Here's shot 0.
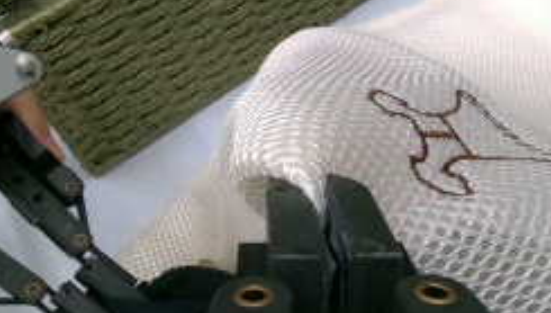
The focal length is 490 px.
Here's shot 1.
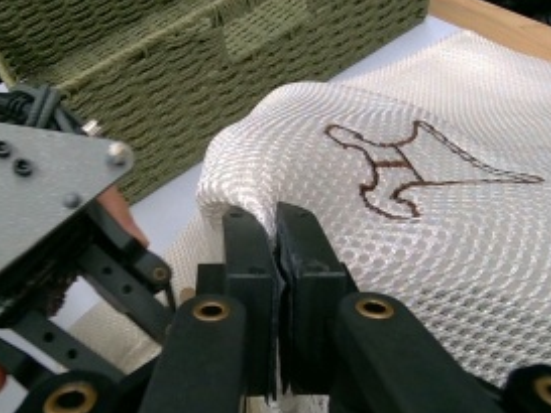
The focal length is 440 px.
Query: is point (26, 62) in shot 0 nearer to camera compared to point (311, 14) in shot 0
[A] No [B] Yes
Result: B
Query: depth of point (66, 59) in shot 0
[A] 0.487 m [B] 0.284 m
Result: B
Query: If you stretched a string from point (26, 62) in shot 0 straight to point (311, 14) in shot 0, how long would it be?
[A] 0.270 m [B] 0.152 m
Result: A
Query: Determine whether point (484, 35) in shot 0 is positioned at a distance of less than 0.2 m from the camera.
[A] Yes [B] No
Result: B
